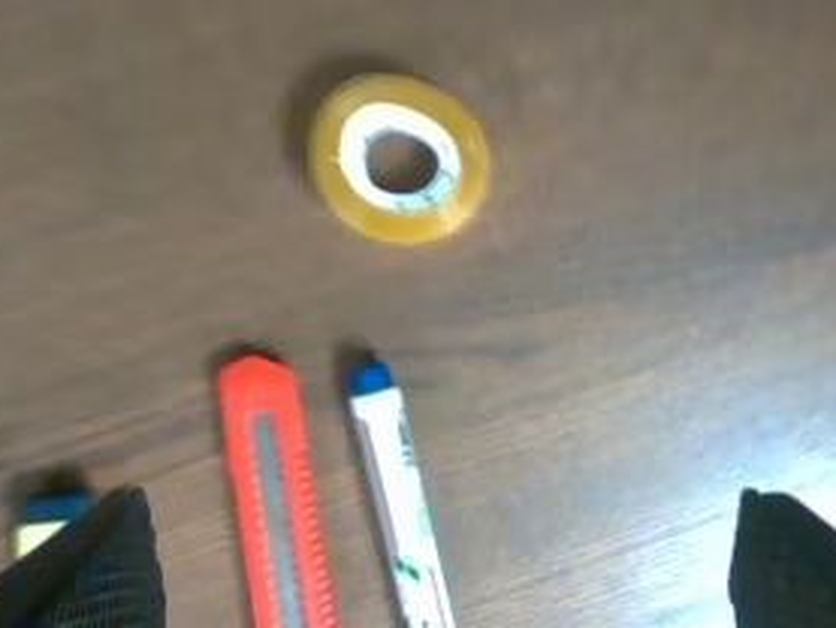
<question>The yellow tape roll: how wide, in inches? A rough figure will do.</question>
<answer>2 inches.</answer>
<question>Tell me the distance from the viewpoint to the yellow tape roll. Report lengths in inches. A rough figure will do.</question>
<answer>13 inches.</answer>
